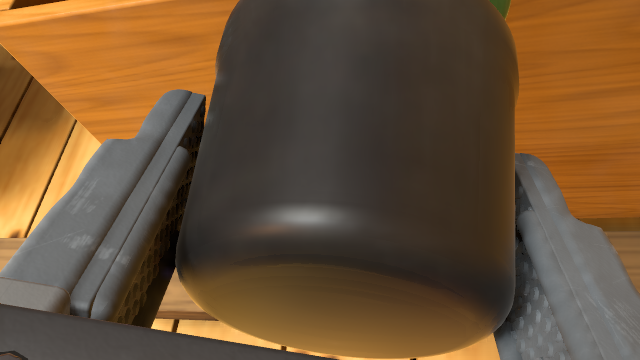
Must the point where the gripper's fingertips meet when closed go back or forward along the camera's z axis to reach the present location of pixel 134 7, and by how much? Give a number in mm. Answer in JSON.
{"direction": "forward", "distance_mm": 267}

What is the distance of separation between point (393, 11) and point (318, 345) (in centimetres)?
7.6

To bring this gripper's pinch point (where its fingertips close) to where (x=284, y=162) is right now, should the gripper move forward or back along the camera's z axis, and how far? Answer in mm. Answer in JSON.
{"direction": "back", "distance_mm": 56}

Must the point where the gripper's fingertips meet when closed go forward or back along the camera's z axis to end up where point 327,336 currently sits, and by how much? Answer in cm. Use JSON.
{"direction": "back", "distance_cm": 2.6}

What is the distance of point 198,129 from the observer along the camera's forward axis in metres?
0.138

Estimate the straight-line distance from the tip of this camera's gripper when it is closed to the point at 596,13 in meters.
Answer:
0.296

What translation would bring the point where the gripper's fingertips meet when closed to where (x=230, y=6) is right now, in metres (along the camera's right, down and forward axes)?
(-0.070, -0.119, 0.254)

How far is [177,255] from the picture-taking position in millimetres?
112

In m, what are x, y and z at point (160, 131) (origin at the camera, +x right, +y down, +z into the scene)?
(-0.034, -0.010, 0.124)

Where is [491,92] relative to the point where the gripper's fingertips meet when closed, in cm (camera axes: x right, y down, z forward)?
(2.7, -1.4, -3.8)

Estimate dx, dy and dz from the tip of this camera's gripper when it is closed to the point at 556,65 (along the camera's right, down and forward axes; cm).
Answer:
(16.2, -7.9, 26.2)

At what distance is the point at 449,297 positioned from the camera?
0.325 ft

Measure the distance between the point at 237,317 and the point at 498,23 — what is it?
3.32 inches

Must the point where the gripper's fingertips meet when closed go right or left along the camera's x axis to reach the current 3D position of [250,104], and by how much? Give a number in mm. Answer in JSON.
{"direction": "left", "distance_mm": 20}

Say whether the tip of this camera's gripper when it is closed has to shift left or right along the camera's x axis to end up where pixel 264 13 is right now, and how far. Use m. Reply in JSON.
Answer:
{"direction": "left", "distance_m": 0.019}

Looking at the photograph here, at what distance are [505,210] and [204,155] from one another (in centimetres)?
5.9

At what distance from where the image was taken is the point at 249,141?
10.4 centimetres

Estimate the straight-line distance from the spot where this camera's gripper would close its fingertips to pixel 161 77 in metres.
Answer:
0.369

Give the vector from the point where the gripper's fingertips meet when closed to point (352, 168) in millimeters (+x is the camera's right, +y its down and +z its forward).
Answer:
(-2, 1, -59)

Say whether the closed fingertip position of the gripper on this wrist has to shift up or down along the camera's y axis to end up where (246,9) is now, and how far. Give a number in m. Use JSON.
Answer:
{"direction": "up", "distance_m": 0.034}
